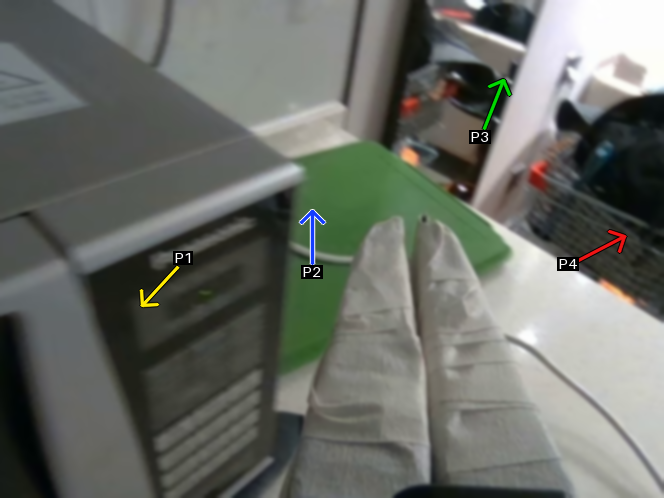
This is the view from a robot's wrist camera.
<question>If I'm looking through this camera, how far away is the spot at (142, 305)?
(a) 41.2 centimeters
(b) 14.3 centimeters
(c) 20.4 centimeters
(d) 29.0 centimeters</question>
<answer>c</answer>
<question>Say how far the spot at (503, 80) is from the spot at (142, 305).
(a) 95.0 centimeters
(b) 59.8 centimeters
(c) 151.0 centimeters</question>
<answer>c</answer>
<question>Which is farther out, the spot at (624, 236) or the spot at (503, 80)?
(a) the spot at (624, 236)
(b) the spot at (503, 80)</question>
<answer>b</answer>
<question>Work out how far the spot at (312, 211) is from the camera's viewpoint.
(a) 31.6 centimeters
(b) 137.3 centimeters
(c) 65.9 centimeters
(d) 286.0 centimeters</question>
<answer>c</answer>
